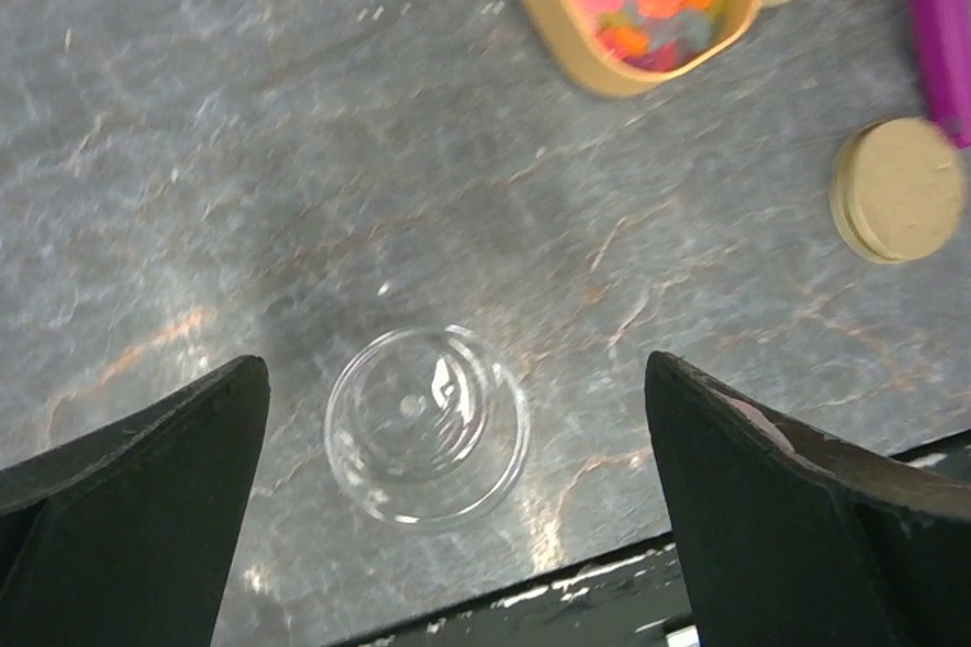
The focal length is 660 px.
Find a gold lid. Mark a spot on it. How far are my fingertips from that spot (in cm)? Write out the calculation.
Where the fingertips would meet: pixel (453, 370), depth: about 14.9 cm
Gold lid: pixel (899, 176), depth: about 37.1 cm
Forward = object depth - fingertip depth = 37.1 - 14.9 = 22.2 cm
Right of the fingertips: about 25.2 cm
Down from the fingertips: about -8.3 cm
Straight-line distance = sqrt(forward^2 + right^2 + down^2) = sqrt(22.2^2 + 25.2^2 + (-8.3)^2) = 34.6 cm
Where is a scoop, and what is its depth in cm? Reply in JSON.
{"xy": [962, 97], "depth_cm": 36.5}
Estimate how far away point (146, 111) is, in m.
0.29
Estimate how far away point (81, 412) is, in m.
0.28
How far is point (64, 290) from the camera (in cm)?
28.1
